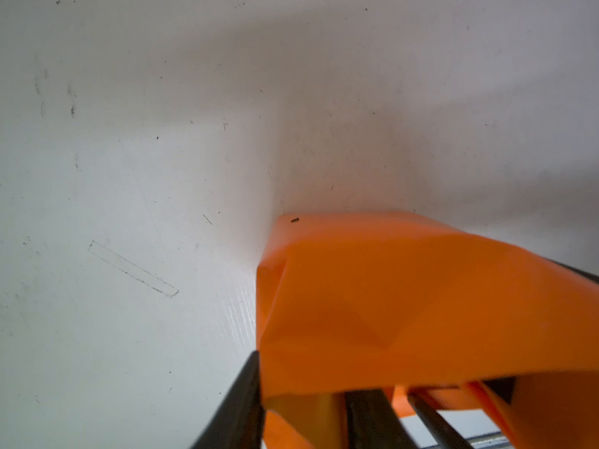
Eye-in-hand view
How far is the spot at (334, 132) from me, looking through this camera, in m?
0.221 m
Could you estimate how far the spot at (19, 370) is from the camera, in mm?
280 mm
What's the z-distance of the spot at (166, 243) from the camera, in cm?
24.6 cm
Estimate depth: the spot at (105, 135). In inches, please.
8.8 in
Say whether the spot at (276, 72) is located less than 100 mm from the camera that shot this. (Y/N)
N
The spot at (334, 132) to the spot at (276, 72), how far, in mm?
67 mm
